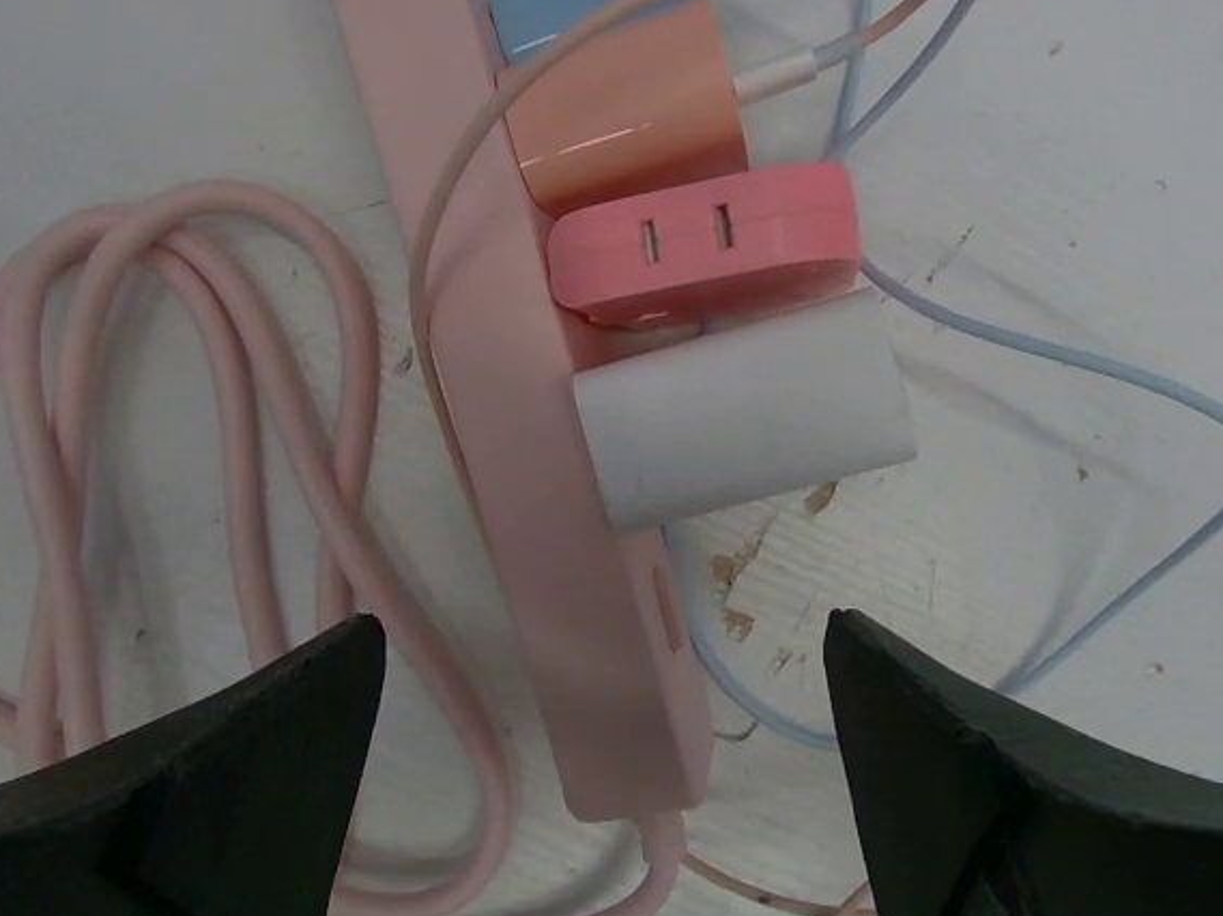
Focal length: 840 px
- Grasp planning: width of the white plug near (746,418)?
- 1.1 inches
- The pink plug near (703,246) is how far from the orange plug near (617,106)?
- 1.4 inches
- Tell me the distance between the camera and the orange plug near (617,106).
- 5.9 inches
- Estimate how far the white plug near (746,418) lies from the pink power strip near (531,439) in the physical scene.
- 1.6 inches
